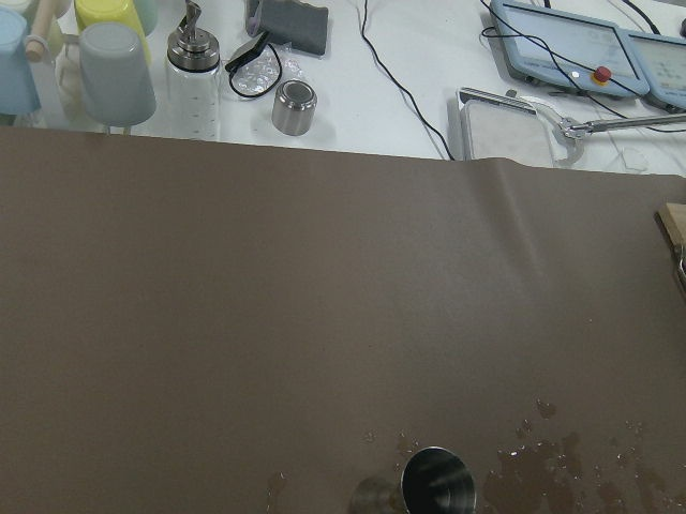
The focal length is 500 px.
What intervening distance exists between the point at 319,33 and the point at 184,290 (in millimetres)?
548

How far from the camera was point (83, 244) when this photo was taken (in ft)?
1.43

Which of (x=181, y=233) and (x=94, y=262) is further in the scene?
(x=181, y=233)

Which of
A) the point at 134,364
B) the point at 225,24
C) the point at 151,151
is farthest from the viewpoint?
the point at 225,24

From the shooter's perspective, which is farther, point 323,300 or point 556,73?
point 556,73

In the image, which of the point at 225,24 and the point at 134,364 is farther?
the point at 225,24

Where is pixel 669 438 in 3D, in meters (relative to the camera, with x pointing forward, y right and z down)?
(0.483, 0.318, 0.174)

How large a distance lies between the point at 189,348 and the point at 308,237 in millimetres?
158

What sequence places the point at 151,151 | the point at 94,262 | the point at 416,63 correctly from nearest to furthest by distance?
the point at 94,262 → the point at 151,151 → the point at 416,63

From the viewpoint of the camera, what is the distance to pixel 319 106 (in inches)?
29.33

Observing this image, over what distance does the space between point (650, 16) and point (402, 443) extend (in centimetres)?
125.9

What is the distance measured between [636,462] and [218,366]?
1.286 ft

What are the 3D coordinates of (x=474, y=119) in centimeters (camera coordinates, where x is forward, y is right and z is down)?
(76.4, 20.0, -21.6)

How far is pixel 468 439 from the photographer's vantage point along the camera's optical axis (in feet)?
1.42

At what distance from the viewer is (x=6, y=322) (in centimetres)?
38.7

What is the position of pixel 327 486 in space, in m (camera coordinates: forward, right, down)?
(0.385, -0.012, 0.175)

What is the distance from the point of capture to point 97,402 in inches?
14.75

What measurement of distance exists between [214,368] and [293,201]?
0.19 m

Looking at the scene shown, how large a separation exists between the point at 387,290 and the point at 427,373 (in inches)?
3.44

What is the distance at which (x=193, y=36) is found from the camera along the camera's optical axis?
493 mm

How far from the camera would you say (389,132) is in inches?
29.78

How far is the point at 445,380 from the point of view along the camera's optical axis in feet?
1.49

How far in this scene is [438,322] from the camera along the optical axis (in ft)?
1.59
